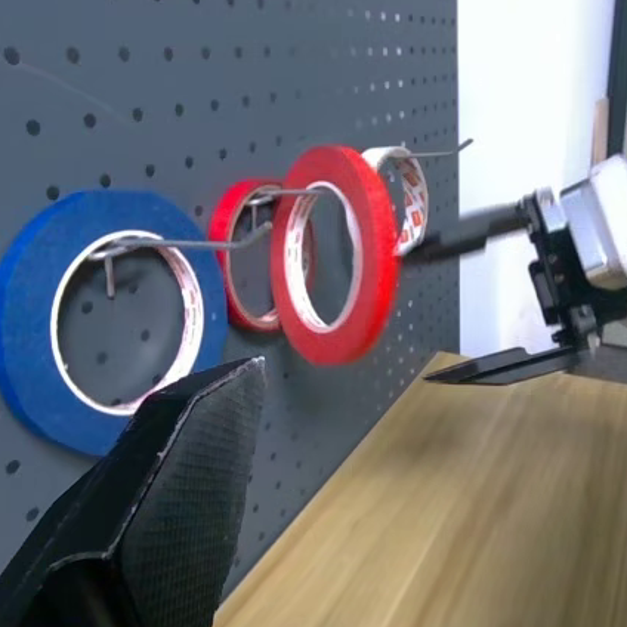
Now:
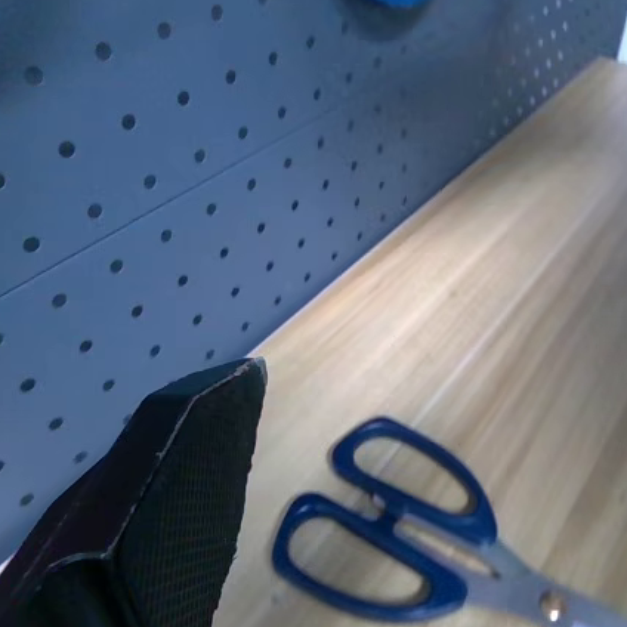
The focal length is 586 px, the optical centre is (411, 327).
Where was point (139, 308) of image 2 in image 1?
out of view
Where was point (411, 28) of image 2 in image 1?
hidden
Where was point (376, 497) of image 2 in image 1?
out of view
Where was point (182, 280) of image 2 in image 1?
out of view
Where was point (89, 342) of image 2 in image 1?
out of view
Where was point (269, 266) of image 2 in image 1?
out of view
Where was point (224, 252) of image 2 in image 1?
out of view
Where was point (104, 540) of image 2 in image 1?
on the gripper
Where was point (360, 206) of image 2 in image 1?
hidden
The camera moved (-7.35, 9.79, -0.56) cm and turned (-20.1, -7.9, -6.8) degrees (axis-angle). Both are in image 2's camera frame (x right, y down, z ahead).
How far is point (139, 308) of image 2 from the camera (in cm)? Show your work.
Same point in image 1: out of view, so can't triangulate
Depth by eye ≈ 24.6 cm
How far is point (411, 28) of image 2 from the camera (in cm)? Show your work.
Same point in image 1: hidden, so can't triangulate
Depth by eye ≈ 31.8 cm
